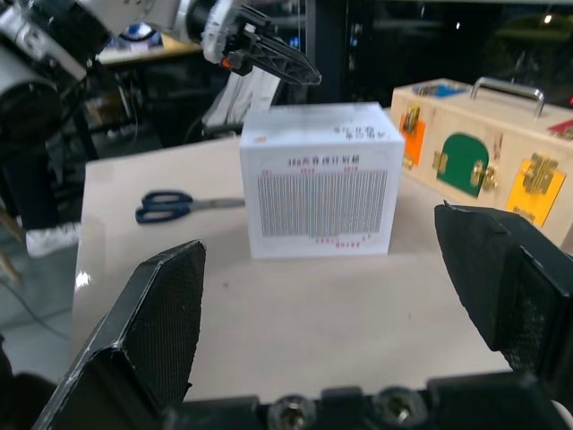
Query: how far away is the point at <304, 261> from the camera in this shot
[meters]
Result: Somewhere near 0.421 m.
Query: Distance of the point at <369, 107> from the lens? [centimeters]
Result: Its depth is about 43.4 cm.
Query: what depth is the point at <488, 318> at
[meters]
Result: I'd say 0.075 m.
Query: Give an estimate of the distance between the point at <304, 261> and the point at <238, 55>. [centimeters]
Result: Best guess: 23.5 cm.
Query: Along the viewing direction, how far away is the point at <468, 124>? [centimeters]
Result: 44.7 cm.
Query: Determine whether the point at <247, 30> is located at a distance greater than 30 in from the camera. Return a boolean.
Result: False
